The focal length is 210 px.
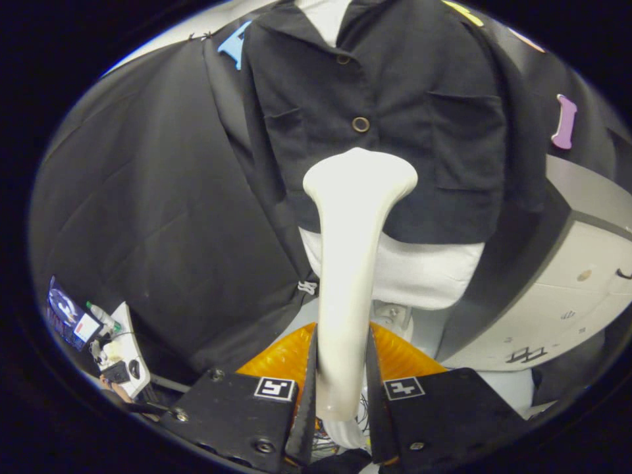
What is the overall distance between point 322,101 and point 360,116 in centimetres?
6.3

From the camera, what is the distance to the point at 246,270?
3.642ft

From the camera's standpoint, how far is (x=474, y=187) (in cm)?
20.3

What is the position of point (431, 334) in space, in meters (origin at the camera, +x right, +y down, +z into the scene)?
(0.557, 0.562, 0.835)

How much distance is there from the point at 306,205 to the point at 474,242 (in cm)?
27.3

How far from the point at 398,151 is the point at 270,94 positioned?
0.779ft

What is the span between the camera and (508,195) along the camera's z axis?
0.219 meters

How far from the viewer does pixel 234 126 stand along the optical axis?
78.9 centimetres

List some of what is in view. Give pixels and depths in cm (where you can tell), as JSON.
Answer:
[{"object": "white mannequin", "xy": [425, 273], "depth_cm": 30.3}, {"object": "white cabinet", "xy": [583, 289]}, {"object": "white garment steamer", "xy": [349, 263], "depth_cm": 13.2}, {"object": "black shirt", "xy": [378, 99], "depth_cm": 20.0}]

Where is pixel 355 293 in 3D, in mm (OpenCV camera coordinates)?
(23, 40, 123)

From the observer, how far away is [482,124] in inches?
6.10

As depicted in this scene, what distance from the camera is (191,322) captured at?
88.9 centimetres

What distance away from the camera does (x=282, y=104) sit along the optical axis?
0.267m

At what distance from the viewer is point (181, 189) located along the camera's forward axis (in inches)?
29.57

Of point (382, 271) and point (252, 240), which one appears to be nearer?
point (382, 271)

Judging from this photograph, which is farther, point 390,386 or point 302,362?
point 302,362

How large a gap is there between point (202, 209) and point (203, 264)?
0.988 ft

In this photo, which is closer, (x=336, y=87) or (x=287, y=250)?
(x=336, y=87)
